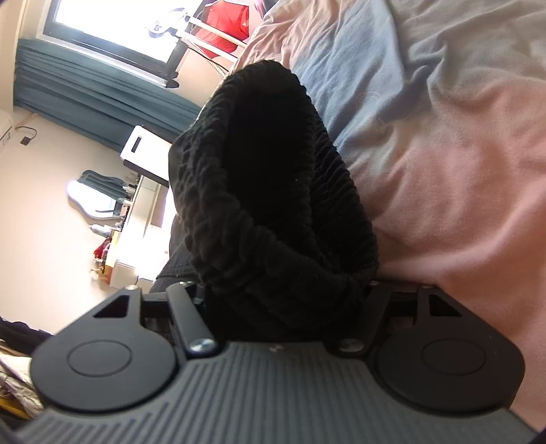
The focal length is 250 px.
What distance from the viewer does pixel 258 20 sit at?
1.168 metres

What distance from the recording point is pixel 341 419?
34 millimetres

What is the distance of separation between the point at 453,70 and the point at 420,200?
95 mm

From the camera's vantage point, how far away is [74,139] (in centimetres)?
169.7

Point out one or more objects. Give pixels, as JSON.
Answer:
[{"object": "wavy mirror", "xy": [92, 202]}]

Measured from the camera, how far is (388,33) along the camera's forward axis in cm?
18.1

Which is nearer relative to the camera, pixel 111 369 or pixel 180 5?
pixel 111 369

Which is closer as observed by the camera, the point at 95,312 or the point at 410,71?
the point at 95,312

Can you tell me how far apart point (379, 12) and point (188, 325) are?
326mm

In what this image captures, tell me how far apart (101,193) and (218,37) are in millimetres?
1447

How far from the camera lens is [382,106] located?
17.0 cm

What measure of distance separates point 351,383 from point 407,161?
0.462ft

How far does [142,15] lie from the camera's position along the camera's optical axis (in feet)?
4.209

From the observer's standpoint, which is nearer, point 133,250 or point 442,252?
point 442,252

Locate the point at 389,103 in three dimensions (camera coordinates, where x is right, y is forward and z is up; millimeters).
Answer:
(82, 164, 80)

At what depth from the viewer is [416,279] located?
11.8 centimetres

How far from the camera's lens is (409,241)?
129 mm

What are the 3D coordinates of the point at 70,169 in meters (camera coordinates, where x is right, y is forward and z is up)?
(-1.725, 1.572, 0.346)
